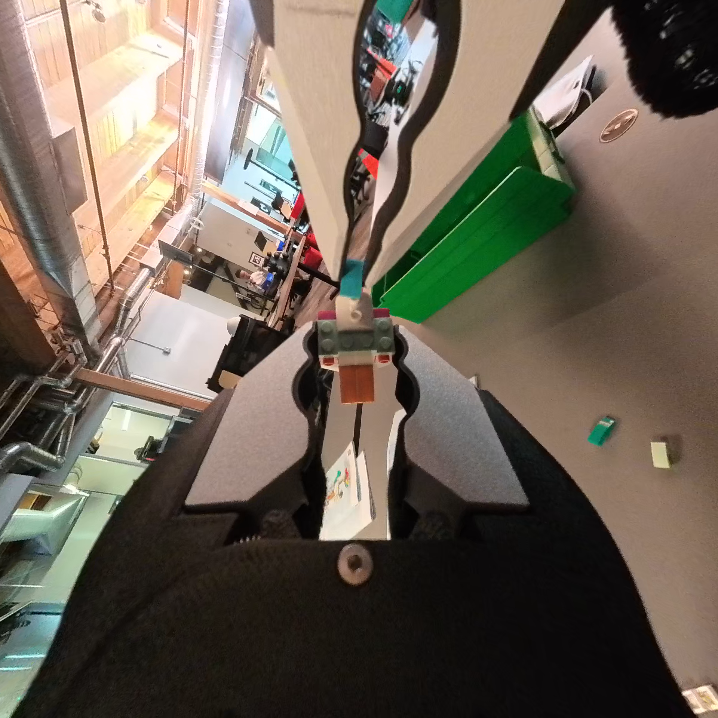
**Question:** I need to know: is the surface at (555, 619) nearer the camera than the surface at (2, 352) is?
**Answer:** Yes.

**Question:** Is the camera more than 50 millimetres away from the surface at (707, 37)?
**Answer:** Yes.

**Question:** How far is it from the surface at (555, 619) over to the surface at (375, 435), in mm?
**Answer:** 511

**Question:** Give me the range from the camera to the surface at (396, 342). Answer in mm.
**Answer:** 126

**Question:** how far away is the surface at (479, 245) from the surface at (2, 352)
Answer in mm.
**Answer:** 5426

